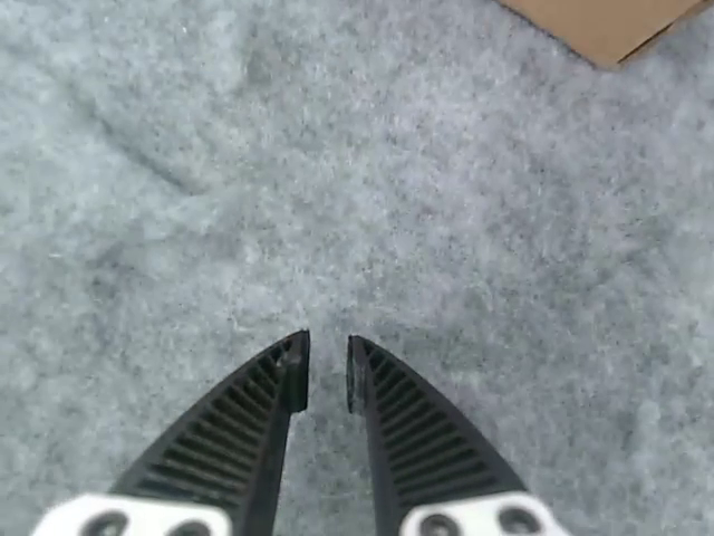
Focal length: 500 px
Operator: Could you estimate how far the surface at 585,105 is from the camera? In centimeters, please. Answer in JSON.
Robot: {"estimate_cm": 15.9}
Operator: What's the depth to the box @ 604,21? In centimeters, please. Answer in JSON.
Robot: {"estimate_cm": 15.0}
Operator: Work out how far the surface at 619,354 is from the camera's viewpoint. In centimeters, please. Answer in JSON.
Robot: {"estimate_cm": 15.4}
